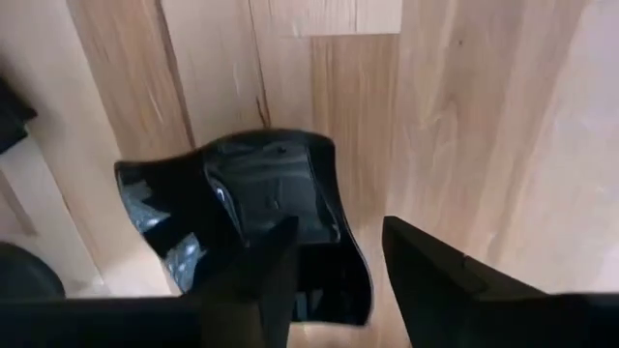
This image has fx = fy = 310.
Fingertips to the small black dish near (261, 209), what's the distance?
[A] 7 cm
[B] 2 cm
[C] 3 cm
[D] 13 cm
C

